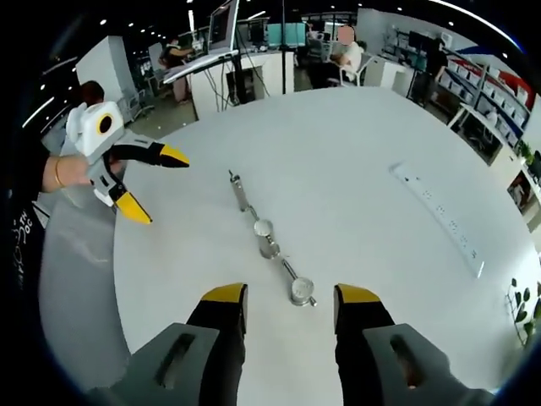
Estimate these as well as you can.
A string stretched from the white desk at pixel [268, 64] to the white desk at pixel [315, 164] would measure 189 centimeters.
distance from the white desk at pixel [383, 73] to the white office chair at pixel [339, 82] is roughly 125 centimeters
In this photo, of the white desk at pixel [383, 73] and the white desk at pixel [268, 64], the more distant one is the white desk at pixel [383, 73].
